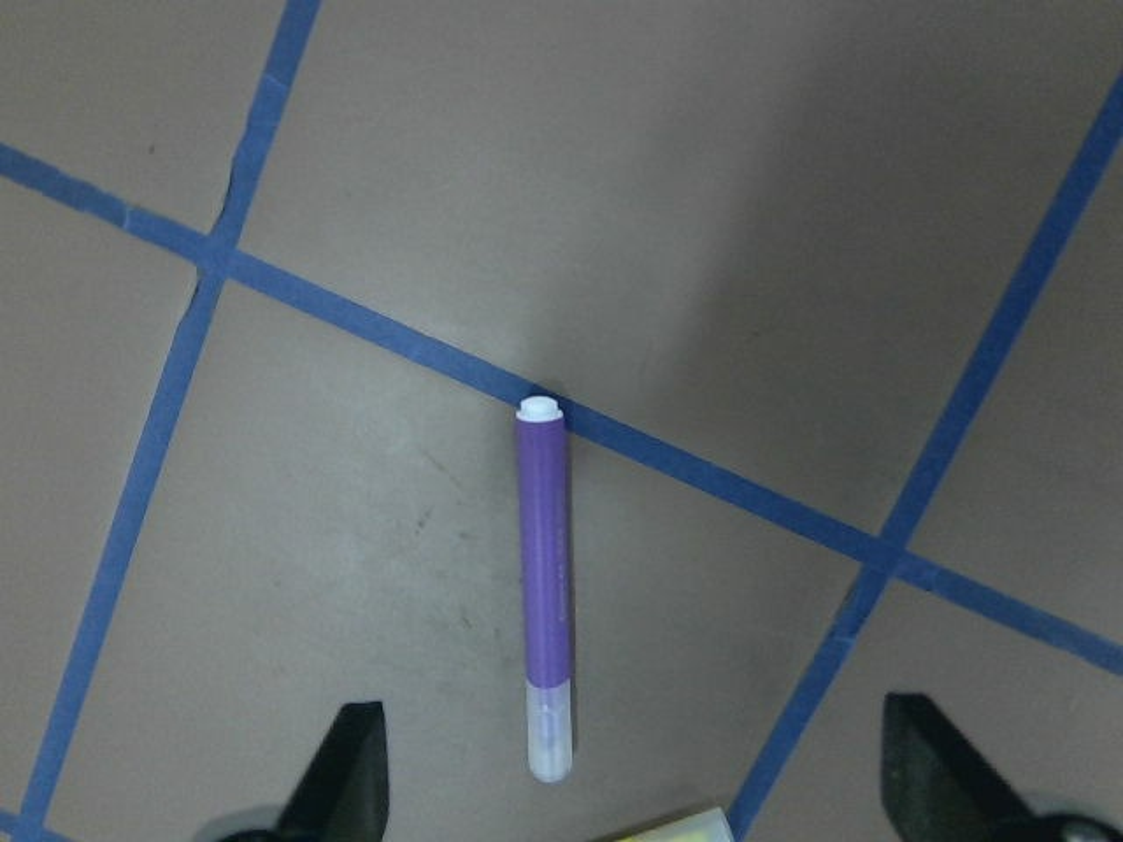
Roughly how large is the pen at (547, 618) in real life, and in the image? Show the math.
Real size ≈ 13.6 cm
Edge pixels: (540, 396), (553, 780)
Size in the image = √((553 − 540)² + (780 − 396)²) = 384 px
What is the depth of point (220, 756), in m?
0.304
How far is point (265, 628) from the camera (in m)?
0.293
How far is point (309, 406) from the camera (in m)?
0.276
